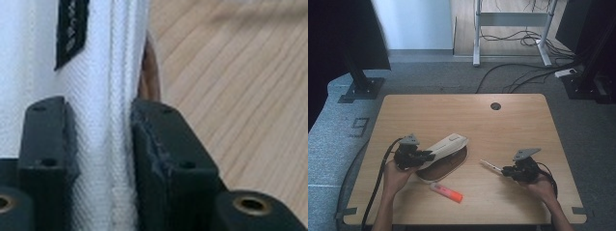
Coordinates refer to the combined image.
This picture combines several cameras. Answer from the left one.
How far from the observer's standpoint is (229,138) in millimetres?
234

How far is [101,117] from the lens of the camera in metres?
0.110

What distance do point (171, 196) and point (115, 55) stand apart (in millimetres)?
54

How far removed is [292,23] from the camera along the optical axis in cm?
30.3

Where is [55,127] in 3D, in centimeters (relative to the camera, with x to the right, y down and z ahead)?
(-2.1, 0.3, 9.5)

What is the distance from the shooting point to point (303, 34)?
30.0cm

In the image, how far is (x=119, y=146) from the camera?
0.105m

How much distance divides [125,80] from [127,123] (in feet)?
0.047

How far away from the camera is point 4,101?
17.6cm

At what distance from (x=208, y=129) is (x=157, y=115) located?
13.0cm

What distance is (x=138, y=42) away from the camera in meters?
0.129

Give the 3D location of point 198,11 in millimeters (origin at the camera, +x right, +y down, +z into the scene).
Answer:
(25, -61, 279)

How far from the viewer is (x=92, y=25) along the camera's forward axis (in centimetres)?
13.0

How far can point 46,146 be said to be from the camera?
86 mm

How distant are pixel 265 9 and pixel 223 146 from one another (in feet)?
0.375

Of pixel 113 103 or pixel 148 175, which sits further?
pixel 113 103

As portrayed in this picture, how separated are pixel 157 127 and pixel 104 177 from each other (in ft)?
0.052

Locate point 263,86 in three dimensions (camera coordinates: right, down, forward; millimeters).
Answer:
(58, -15, 263)

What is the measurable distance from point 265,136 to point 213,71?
44 millimetres

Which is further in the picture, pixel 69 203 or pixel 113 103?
pixel 113 103
